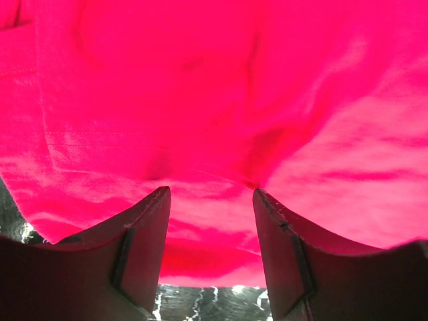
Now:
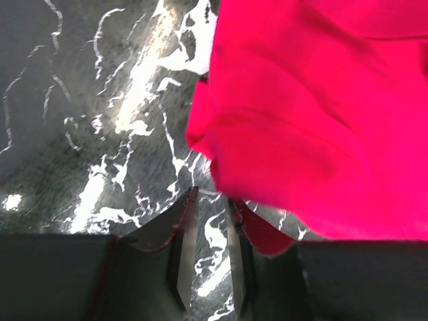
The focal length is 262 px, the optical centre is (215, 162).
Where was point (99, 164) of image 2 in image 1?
out of view
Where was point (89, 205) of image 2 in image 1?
out of view
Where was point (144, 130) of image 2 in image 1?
out of view
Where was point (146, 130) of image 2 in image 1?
out of view
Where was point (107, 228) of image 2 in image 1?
out of view
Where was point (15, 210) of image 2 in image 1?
out of view
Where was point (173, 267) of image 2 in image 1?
on the gripper
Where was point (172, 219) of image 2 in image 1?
on the gripper
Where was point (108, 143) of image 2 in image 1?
out of view
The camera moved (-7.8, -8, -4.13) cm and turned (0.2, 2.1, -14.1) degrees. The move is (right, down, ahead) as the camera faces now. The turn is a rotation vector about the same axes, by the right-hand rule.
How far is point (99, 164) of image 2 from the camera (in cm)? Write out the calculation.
Match in image 1: out of view, so can't triangulate
Depth ≈ 17.7 cm
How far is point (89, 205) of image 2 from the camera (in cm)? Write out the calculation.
Match in image 1: out of view, so can't triangulate
Depth ≈ 19.6 cm
